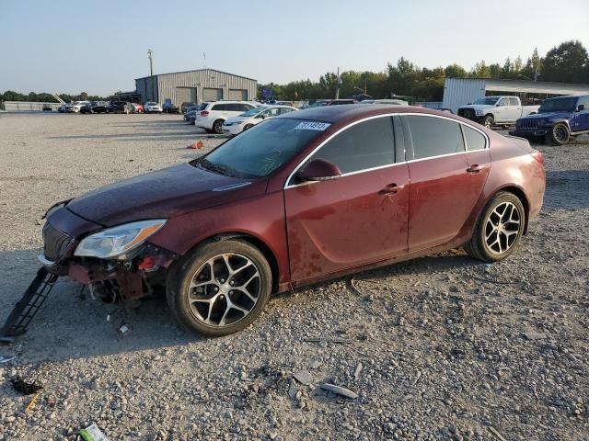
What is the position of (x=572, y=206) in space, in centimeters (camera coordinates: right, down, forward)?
(443, -23, 732)

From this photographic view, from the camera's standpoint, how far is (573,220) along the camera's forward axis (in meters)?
6.46

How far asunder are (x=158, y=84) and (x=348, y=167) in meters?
71.4

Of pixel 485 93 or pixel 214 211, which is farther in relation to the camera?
pixel 485 93

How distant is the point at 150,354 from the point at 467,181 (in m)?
3.25

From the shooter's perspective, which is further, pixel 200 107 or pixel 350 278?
pixel 200 107

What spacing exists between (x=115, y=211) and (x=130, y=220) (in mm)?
192

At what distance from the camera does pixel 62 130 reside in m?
26.6

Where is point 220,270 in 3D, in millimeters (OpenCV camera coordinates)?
(-548, 371, 3400)

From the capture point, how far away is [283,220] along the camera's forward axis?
354cm

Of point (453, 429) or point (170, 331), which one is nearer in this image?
point (453, 429)

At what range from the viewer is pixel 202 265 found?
10.7ft

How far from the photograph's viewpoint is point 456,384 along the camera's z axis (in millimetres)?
2873

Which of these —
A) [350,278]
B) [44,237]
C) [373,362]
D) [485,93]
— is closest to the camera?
[373,362]

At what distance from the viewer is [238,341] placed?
11.2 feet

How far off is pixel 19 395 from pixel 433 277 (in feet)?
11.7

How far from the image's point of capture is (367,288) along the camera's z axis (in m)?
4.29

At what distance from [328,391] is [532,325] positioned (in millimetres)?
1818

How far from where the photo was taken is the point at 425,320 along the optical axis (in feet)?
12.1

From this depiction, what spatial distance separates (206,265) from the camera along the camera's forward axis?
331cm

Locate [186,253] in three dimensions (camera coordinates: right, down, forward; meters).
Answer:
(-0.76, 0.23, 3.24)

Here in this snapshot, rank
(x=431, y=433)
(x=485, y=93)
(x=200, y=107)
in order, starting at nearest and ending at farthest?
(x=431, y=433), (x=200, y=107), (x=485, y=93)

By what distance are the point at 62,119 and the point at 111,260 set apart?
44402 mm
